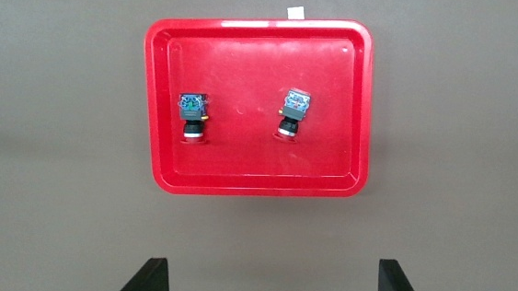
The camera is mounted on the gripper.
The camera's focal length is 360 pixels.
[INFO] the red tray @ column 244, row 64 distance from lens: 54 cm
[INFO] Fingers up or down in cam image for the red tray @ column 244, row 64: up
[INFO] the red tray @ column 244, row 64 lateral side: left
